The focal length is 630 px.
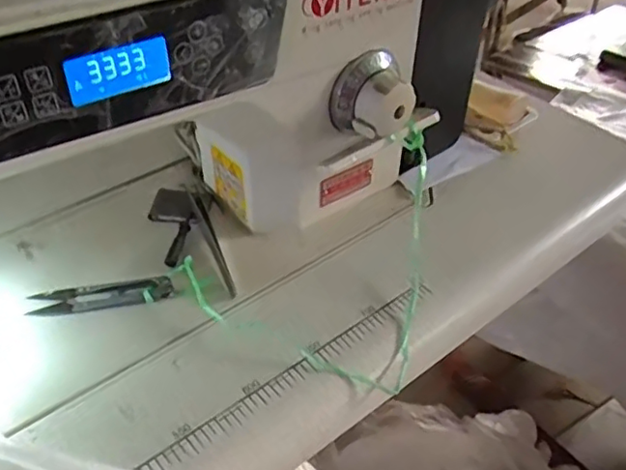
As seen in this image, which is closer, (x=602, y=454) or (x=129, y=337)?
(x=129, y=337)

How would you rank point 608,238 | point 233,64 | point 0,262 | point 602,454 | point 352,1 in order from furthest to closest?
point 602,454, point 608,238, point 0,262, point 352,1, point 233,64

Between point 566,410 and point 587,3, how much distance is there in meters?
0.922

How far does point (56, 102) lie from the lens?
31.9cm

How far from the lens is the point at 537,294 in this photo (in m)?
0.755

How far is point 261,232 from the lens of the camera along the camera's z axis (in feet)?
1.616

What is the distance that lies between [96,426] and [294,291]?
0.156 meters

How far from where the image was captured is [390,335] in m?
0.425

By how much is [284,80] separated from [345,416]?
0.218m

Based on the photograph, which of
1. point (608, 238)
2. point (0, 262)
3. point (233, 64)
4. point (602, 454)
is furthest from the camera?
point (602, 454)

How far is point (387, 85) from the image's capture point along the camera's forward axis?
426mm

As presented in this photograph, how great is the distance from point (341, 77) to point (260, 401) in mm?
225

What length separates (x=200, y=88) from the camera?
36.5cm

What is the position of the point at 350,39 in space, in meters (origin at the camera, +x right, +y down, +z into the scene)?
(0.025, -0.132, 0.422)

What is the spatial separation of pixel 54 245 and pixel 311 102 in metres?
0.225

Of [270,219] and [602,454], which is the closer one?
[270,219]

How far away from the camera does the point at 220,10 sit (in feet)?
1.143

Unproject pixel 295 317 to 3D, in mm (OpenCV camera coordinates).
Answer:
(-12, 57, 432)

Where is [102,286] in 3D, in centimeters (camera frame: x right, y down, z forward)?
(-15.1, 3.7, 44.9)

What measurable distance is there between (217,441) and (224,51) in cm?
22.7

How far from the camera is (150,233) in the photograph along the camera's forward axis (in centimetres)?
48.8

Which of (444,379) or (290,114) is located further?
(444,379)

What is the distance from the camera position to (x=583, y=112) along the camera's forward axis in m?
0.889
